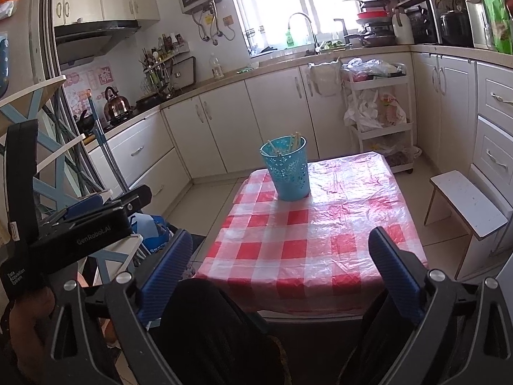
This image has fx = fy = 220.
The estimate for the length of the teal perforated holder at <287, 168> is 199mm.
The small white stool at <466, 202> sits 595mm from the camera.
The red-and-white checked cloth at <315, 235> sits 503mm from the camera.
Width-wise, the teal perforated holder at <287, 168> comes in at 107mm.
